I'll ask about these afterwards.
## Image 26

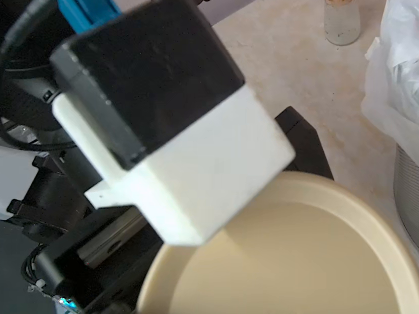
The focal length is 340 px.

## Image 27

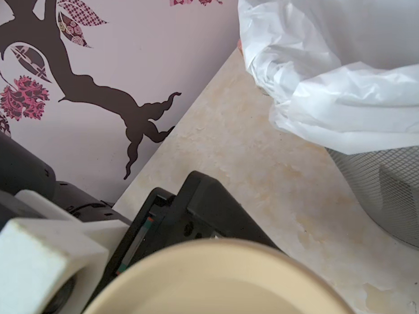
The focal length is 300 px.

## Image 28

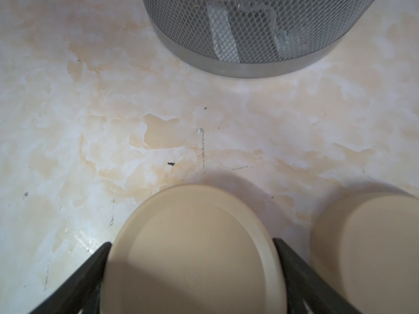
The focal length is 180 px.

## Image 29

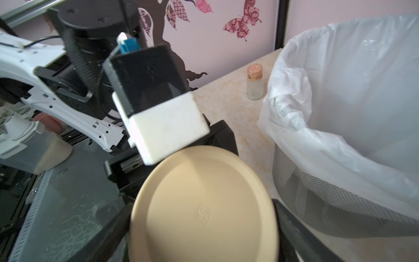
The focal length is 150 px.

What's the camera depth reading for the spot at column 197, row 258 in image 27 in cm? about 7.9 centimetres
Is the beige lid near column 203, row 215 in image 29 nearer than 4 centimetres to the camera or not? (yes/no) no
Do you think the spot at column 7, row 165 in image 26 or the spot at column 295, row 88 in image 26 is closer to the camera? the spot at column 7, row 165 in image 26
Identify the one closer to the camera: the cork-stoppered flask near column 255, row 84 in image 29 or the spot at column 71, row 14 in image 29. the spot at column 71, row 14 in image 29
